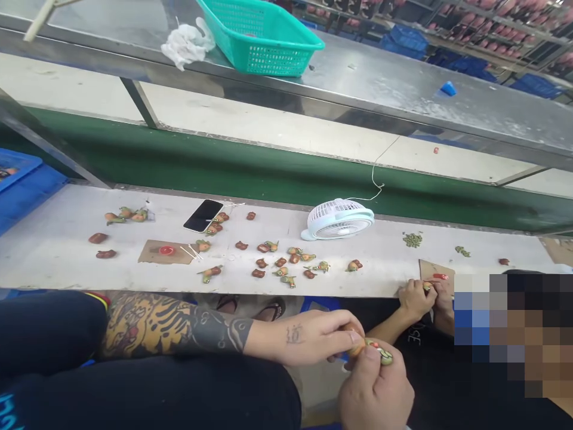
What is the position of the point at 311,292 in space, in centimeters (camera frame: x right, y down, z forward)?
(8.1, 34.0, 61.2)

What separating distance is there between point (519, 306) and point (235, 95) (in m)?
0.846

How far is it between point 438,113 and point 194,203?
28.84 inches

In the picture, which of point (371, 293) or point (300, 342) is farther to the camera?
point (371, 293)

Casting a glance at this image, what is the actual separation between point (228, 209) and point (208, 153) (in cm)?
36.6

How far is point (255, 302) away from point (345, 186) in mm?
1101

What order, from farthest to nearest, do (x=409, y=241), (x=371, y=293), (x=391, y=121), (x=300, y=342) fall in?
(x=409, y=241)
(x=371, y=293)
(x=391, y=121)
(x=300, y=342)

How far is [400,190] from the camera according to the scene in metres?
1.019

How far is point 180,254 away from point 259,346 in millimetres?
487

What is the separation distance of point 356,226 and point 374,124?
0.366 meters

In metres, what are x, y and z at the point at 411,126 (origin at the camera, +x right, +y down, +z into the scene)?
(0.259, -0.241, 0.390)

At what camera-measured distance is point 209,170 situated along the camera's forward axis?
0.780 meters

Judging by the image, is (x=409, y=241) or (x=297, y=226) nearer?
(x=297, y=226)

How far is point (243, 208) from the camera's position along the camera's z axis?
2.332 feet

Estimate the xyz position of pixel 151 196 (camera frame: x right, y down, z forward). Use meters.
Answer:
(-0.481, -0.085, 0.662)

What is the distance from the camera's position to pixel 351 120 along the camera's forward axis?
0.375m

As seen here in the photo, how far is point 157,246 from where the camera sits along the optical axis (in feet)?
1.950

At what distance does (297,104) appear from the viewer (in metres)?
0.349

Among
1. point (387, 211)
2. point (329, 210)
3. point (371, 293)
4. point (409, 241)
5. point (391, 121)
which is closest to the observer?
point (391, 121)

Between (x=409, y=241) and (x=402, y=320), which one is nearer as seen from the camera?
(x=402, y=320)

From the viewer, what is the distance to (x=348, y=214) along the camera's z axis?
541 millimetres

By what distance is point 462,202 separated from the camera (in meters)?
1.154

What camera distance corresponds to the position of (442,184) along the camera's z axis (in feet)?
3.752
